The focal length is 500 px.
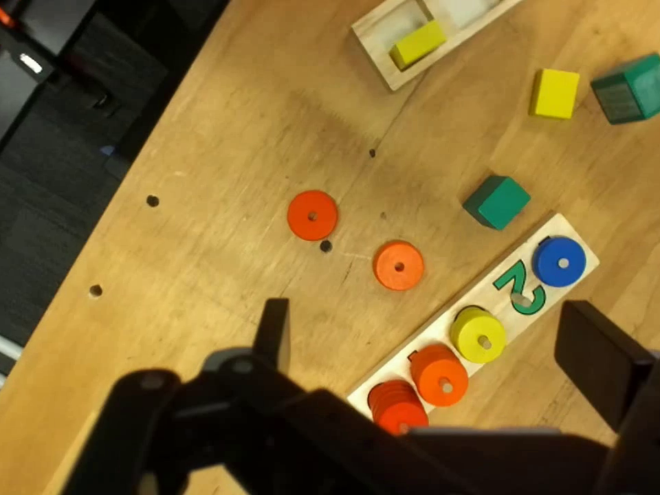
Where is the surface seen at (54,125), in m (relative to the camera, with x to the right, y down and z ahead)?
(-0.637, -0.283, 1.173)

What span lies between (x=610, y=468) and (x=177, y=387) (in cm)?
8.1

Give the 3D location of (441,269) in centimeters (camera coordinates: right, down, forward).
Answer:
(8.6, 1.7, 38.7)

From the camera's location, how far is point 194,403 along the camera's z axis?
0.111 metres

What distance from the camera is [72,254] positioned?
122.4 cm

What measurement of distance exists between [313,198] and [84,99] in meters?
1.009

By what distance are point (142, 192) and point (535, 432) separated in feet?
1.088

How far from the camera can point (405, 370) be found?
386 millimetres

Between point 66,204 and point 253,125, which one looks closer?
point 253,125

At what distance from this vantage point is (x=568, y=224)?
14.94 inches

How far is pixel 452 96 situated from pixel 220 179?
0.180 meters

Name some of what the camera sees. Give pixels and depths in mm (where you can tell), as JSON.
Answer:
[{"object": "pale wooden board", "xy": [436, 331], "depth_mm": 382}, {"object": "orange ring", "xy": [398, 265]}, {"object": "redder ring", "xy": [312, 216]}]

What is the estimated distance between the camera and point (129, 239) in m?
0.372

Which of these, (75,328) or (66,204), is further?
(66,204)

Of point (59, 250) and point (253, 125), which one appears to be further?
point (59, 250)

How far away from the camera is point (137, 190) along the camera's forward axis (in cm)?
36.7

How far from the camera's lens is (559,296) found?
0.384m

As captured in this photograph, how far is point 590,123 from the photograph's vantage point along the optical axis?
377 millimetres
